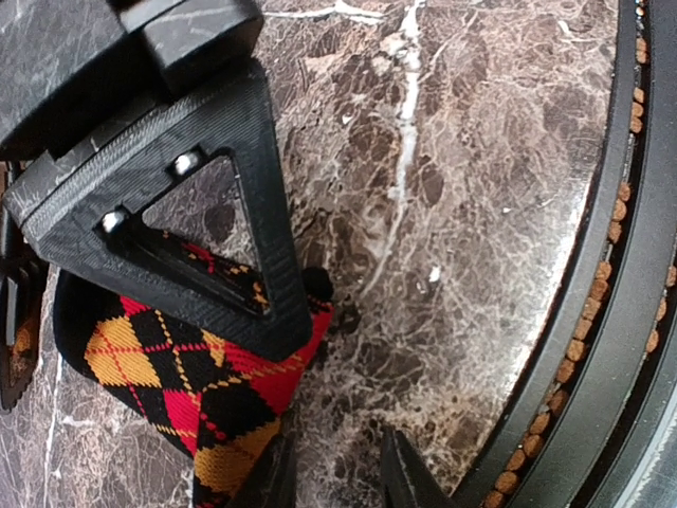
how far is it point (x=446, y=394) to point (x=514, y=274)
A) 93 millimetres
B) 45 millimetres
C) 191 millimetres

B) 45 millimetres

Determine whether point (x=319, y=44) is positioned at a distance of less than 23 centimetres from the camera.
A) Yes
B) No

A) Yes

